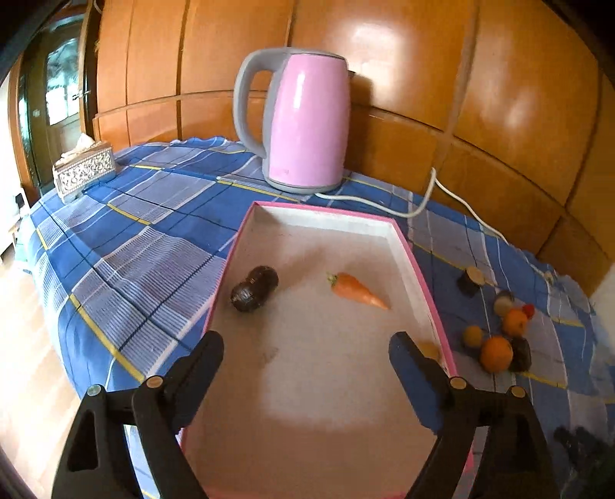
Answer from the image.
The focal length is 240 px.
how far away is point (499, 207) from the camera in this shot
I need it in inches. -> 15.8 in.
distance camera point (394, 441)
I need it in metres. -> 0.128 m.
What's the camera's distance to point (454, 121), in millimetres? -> 348 mm.
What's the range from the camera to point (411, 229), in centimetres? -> 34.5 cm.
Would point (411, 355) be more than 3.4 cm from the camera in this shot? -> Yes.
